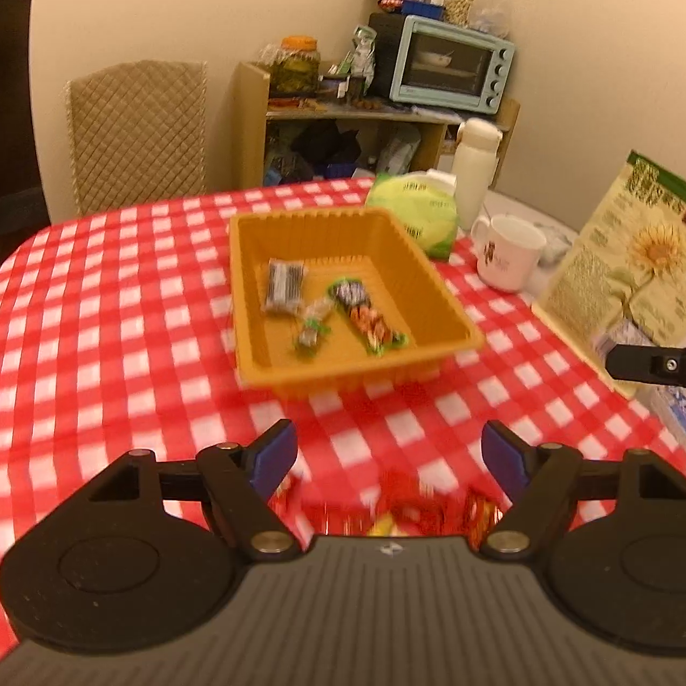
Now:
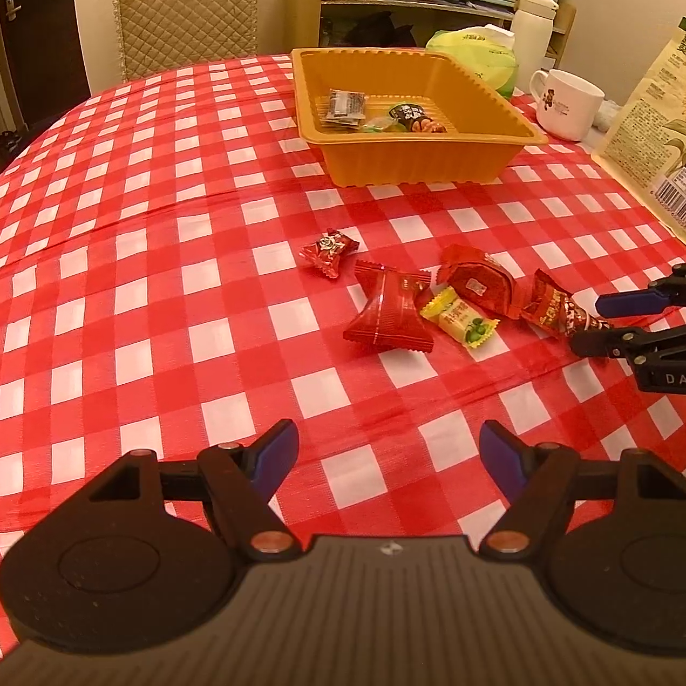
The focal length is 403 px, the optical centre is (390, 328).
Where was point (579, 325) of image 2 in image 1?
hidden
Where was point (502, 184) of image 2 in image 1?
[440, 376]
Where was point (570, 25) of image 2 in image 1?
[514, 121]
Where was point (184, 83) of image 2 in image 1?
[127, 232]
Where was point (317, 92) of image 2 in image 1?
[257, 260]
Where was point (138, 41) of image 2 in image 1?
[89, 148]
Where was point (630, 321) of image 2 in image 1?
hidden
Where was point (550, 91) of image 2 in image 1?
[491, 245]
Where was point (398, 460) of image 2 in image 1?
hidden
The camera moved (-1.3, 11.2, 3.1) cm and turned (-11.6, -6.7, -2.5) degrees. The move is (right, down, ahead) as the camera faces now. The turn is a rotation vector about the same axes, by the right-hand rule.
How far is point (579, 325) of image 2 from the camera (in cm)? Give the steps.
In image 1: hidden, so can't triangulate
Depth by eye ≈ 26.0 cm
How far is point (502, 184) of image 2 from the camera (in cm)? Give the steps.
In image 1: (440, 376)
Lens distortion: too large to triangulate
Depth by eye ≈ 37.6 cm
